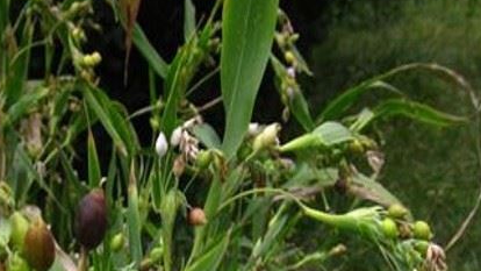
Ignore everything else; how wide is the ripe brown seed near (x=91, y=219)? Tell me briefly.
roughly 0.6 cm
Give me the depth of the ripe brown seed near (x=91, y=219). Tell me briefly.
Somewhere near 40.7 cm.
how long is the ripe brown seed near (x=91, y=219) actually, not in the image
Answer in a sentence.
I'd put the ripe brown seed near (x=91, y=219) at 1.2 cm.
